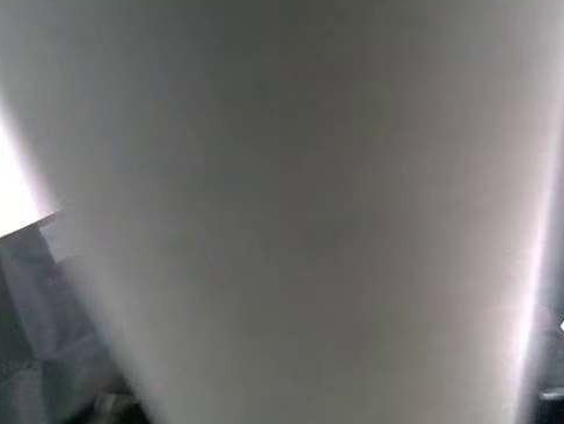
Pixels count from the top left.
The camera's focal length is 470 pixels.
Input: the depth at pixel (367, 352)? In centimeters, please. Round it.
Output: 6 centimeters
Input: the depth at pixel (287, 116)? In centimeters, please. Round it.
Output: 5 centimeters
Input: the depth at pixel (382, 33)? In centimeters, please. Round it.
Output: 5 centimeters
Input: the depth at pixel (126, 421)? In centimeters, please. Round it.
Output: 6 centimeters
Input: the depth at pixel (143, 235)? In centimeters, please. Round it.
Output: 5 centimeters
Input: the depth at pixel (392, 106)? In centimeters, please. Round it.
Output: 5 centimeters
